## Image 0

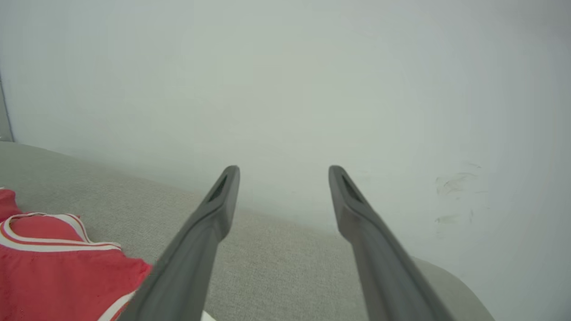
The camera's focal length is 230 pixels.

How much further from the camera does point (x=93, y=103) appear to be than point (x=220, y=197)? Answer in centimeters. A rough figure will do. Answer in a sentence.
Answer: I'd say 54 cm.
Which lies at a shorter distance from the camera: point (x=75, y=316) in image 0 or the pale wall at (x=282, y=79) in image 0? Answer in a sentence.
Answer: That would be point (x=75, y=316) in image 0.
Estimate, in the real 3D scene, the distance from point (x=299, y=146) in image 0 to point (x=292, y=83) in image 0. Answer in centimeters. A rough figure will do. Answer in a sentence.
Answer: My estimate is 15 cm.
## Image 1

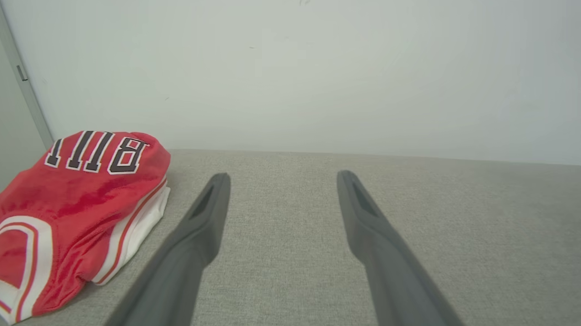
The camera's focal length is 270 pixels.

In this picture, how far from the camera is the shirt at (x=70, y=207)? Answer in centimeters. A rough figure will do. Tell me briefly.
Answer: 27 cm or so.
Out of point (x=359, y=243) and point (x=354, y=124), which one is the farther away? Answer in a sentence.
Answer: That would be point (x=354, y=124).
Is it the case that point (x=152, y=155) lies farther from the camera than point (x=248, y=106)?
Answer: No.
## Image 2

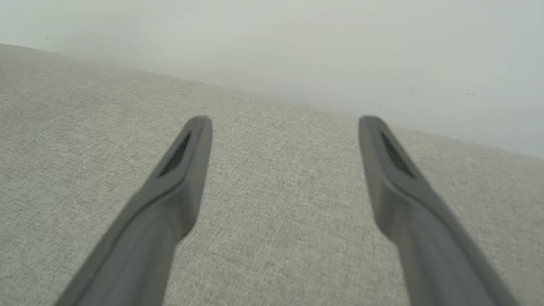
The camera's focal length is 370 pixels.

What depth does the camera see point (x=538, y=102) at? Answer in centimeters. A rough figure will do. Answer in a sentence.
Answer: I'd say 44 cm.
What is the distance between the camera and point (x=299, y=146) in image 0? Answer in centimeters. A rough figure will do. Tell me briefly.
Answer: Looks like 56 cm.
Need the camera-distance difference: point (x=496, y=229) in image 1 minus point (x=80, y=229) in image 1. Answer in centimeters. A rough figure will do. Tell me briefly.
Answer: 6 cm more distance.
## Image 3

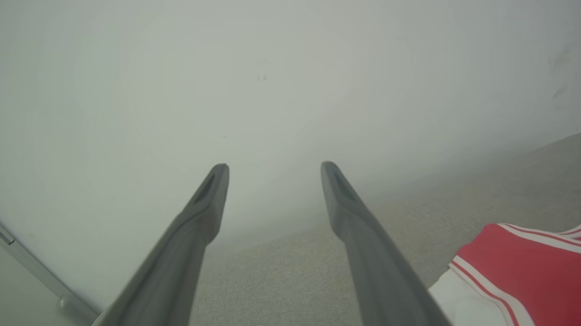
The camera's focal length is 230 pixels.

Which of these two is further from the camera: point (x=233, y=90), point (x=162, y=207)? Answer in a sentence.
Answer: The farther one is point (x=162, y=207).
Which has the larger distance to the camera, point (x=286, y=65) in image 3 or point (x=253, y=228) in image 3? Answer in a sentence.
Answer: The more distant is point (x=253, y=228) in image 3.
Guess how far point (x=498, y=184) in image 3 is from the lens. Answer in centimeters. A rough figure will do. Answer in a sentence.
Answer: The camera is 41 cm from point (x=498, y=184) in image 3.
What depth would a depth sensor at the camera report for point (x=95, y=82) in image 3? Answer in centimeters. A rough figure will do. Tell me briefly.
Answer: 41 cm or so.
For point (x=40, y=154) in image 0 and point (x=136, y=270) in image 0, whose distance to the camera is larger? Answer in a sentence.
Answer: It's point (x=40, y=154) in image 0.
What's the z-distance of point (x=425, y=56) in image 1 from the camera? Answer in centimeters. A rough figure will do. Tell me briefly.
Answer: Around 58 cm.
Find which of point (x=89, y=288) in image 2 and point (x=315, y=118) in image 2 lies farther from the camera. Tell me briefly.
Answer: point (x=315, y=118) in image 2
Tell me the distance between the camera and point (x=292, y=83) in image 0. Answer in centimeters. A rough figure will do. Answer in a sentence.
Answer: Point (x=292, y=83) in image 0 sits about 52 cm away.
